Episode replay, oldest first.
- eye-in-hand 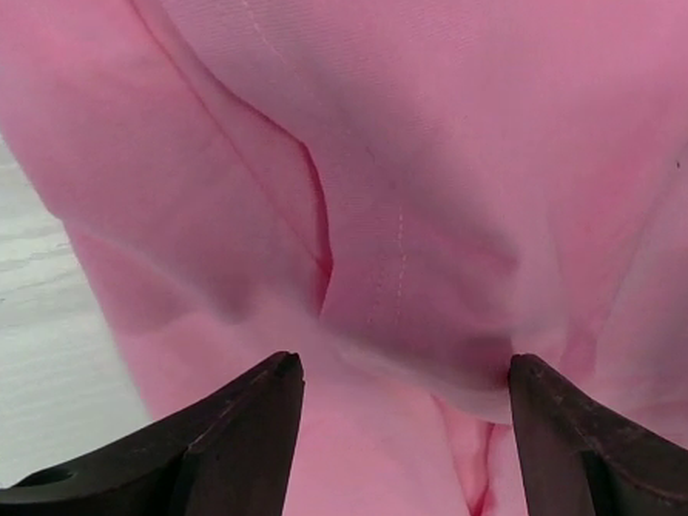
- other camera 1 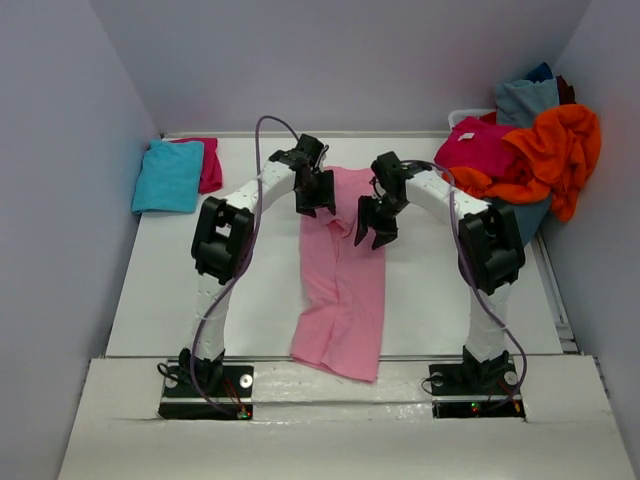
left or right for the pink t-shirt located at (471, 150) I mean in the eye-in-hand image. Right
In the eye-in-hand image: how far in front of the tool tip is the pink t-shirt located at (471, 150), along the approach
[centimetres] 4.5 centimeters
